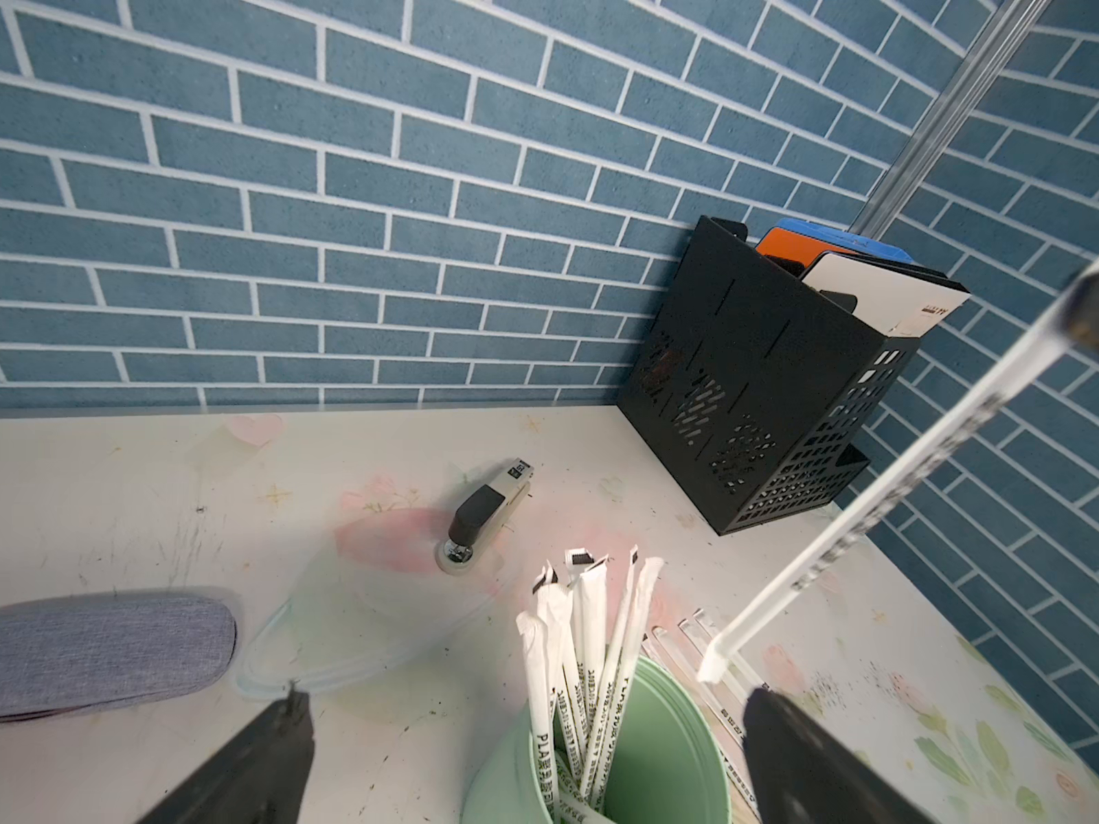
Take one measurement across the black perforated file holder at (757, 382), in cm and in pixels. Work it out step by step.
Actual span ≈ 26.8 cm
Edge pixels: (691, 500), (813, 290)
Span in pixels = √((813 − 691)² + (500 − 290)²) = 243 px
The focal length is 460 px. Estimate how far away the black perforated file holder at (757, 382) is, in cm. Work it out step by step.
Depth = focal length × actual span ÷ span in pixels = 460 × 26.8 ÷ 243 = 50.7 cm
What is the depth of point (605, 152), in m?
0.487
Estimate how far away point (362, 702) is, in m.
0.344
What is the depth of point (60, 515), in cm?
37.1
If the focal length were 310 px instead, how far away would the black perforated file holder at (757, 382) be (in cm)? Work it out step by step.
Depth = focal length × actual span ÷ span in pixels = 310 × 26.8 ÷ 243 = 34.2 cm
